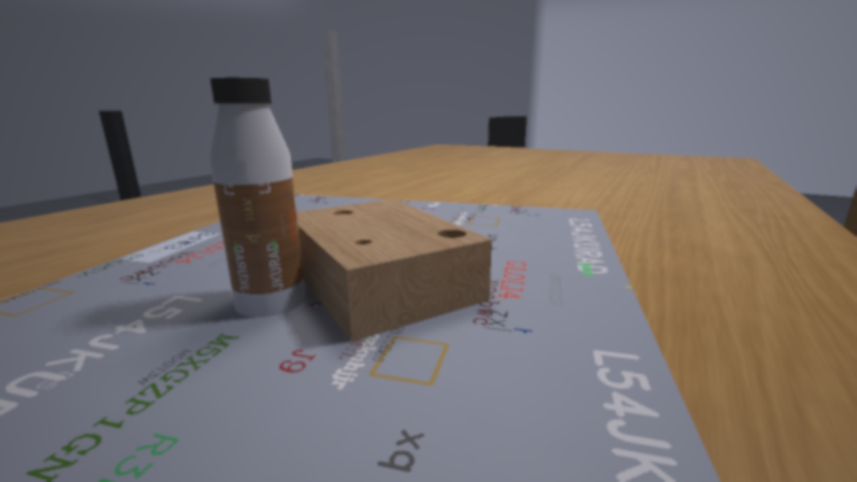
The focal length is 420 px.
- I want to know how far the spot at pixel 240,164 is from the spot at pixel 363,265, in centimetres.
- 8.6 cm
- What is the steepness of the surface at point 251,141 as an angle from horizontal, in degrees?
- 72°
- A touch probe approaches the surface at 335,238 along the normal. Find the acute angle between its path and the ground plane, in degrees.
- 90°
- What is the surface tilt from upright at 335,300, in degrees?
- 0°
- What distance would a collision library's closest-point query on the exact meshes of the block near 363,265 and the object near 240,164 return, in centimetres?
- 0.5 cm
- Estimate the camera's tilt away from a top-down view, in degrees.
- 72°
